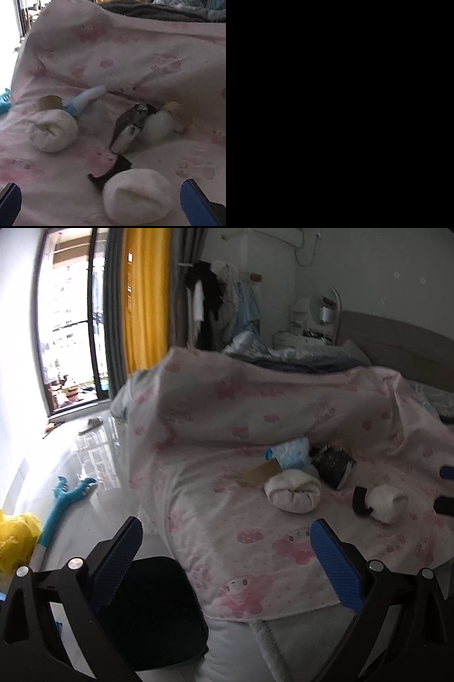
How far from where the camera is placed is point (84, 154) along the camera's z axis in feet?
0.896

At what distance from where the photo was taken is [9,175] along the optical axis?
24.1 centimetres

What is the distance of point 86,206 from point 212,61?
261mm

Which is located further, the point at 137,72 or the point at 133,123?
the point at 137,72

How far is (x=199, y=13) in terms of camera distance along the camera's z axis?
1.439 ft

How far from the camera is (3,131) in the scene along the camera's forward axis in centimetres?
32.5

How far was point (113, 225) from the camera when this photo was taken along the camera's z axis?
0.628 ft

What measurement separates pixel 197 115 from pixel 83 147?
0.186 metres

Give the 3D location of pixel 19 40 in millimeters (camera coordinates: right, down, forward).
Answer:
(-1064, -844, 2245)

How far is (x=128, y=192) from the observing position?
182 mm

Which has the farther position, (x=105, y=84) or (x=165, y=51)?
(x=105, y=84)

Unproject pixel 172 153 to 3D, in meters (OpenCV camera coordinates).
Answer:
(0.080, 0.053, 0.279)

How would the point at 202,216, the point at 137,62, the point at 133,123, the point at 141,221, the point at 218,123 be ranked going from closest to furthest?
the point at 202,216, the point at 141,221, the point at 133,123, the point at 218,123, the point at 137,62

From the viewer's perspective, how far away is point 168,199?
181 mm

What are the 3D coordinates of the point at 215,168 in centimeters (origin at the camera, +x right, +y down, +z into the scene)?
(12.9, 6.7, 24.4)

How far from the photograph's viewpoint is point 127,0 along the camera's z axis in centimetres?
49.2

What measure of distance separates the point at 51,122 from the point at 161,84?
0.578 ft

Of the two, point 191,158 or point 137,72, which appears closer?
point 191,158

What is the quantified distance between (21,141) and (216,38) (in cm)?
35.5

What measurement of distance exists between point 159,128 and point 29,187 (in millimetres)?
188

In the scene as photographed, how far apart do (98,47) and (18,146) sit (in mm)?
247

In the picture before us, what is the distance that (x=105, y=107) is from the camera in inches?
14.66

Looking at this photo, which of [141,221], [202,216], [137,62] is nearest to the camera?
[202,216]
